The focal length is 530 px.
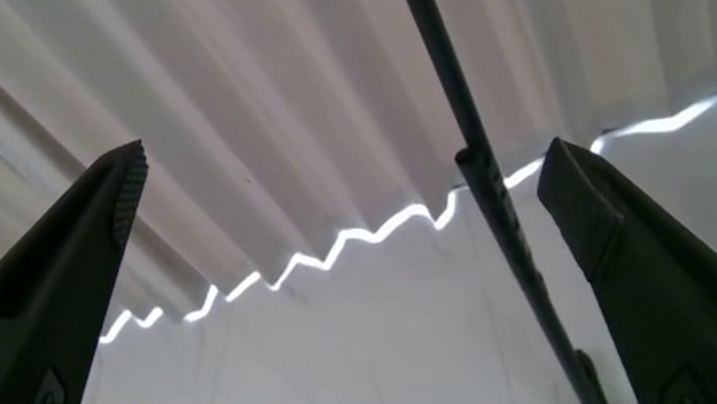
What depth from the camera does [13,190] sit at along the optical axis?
4.317 ft

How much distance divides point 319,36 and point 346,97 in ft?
0.558

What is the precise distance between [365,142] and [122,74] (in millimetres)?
596

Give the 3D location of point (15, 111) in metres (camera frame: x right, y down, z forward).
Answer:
(-0.815, -0.212, 1.143)

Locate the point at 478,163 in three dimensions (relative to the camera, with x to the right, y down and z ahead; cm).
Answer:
(11.6, -3.9, 53.4)

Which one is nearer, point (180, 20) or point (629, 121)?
point (180, 20)

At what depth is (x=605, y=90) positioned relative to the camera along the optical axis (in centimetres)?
129.7

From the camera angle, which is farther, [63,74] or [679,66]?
[679,66]

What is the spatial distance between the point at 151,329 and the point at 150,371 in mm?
149

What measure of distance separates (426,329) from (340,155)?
470mm

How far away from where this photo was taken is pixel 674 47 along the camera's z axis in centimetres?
123.5

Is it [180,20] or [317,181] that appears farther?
[317,181]

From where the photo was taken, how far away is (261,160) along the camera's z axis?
1.305m

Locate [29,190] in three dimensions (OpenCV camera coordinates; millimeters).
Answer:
(-890, -29, 1320)

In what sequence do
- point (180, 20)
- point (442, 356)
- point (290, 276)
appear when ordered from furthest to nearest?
point (290, 276), point (442, 356), point (180, 20)

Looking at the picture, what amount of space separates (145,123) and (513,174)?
3.113 feet

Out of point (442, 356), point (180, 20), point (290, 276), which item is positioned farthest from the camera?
point (290, 276)

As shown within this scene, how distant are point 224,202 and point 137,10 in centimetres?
55.5

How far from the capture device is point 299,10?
1.054 m

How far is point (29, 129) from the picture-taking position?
117.4cm

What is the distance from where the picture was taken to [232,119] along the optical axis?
1213 millimetres

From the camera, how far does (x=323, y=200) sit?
1430mm

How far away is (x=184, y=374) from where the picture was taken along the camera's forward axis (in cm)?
148.8
